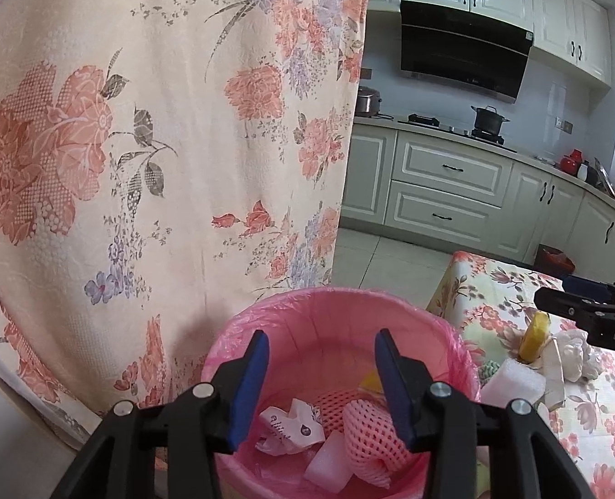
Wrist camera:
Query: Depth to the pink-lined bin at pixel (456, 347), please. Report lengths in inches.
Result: roughly 8.8 inches
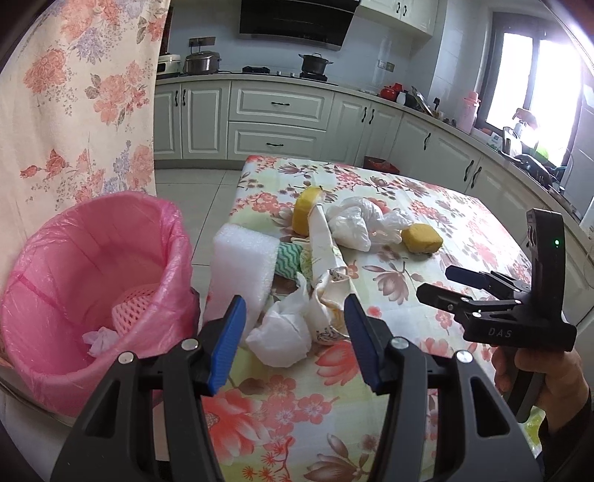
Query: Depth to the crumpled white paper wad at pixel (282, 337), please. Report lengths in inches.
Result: roughly 6.2 inches
